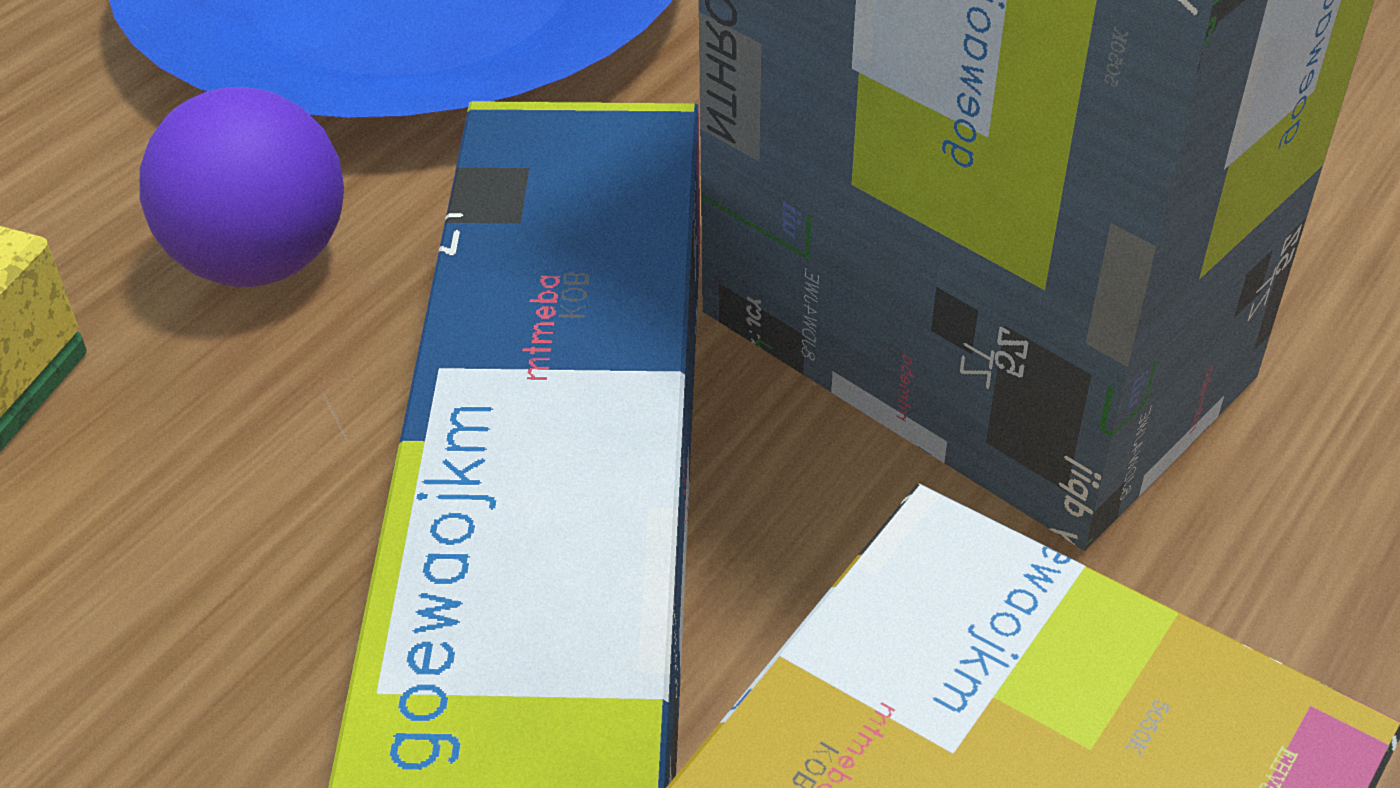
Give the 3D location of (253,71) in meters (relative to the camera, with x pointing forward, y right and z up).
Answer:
(0.433, -0.112, 0.081)

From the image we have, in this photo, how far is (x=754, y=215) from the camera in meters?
0.35

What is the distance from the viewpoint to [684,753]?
1.007 ft

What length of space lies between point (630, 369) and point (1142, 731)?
131 mm

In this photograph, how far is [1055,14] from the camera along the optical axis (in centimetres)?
27.0

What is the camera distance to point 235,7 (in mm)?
464

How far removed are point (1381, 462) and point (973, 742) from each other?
17.6cm

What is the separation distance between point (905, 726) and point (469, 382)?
0.418 feet

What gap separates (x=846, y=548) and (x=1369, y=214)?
0.16 m

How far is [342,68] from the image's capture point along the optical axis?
44.7cm

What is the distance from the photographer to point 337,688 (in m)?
0.32

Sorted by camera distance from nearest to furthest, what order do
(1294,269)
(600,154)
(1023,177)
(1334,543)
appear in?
1. (1023,177)
2. (1334,543)
3. (600,154)
4. (1294,269)

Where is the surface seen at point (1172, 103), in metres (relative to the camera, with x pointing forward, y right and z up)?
(0.263, 0.072, 0.044)

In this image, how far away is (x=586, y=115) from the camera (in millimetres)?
372

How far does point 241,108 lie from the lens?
369 millimetres

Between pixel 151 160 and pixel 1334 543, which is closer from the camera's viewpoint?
pixel 1334 543

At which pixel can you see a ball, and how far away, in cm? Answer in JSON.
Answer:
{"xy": [241, 186], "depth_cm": 36.3}

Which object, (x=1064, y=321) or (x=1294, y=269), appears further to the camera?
(x=1294, y=269)
